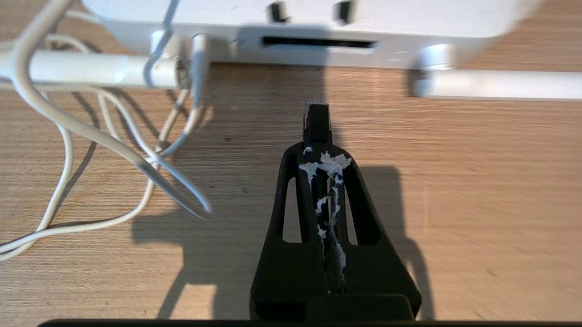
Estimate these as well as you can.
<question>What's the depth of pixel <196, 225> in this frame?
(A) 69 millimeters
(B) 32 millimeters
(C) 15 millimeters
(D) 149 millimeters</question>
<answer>D</answer>
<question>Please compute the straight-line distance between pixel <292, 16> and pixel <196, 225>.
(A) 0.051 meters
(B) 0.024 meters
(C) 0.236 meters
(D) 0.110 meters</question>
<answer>D</answer>
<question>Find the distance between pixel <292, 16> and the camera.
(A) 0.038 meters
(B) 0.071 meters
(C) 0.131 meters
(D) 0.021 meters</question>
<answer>C</answer>
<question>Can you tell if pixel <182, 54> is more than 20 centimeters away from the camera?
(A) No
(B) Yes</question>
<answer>A</answer>
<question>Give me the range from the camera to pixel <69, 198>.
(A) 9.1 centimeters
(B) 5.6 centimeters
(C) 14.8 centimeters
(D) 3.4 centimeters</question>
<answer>C</answer>
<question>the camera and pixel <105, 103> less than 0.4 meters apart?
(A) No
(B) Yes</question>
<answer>B</answer>
